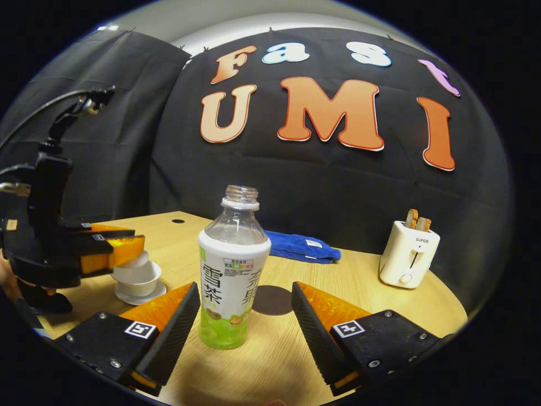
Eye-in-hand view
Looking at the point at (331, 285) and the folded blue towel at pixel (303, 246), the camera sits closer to the point at (331, 285).
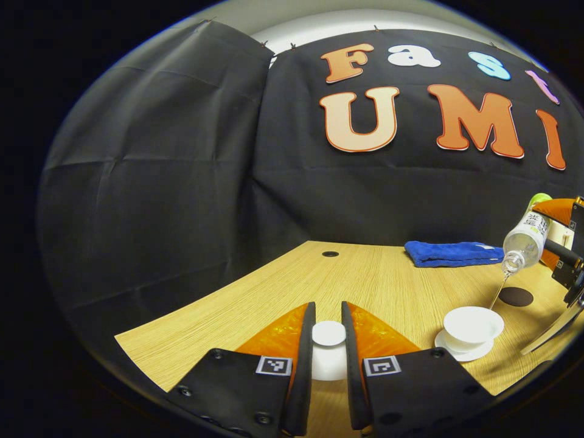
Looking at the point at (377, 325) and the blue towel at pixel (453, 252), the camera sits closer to the point at (377, 325).
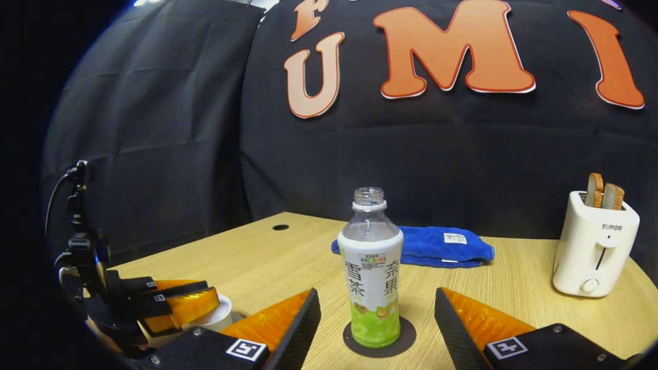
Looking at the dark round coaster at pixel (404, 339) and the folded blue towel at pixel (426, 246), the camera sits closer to the dark round coaster.
